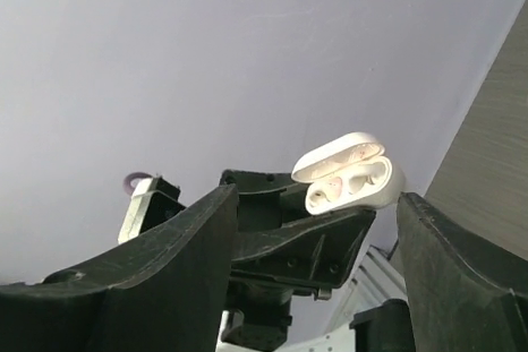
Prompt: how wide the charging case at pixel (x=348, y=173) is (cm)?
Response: 3.9 centimetres.

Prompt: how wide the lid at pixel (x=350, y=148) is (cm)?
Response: 1.7 centimetres.

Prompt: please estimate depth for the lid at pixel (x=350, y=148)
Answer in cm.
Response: 24.8 centimetres.

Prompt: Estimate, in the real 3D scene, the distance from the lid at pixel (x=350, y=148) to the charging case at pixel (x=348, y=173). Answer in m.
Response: 0.016 metres.

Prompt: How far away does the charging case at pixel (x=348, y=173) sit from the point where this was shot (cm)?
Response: 25.4 centimetres.

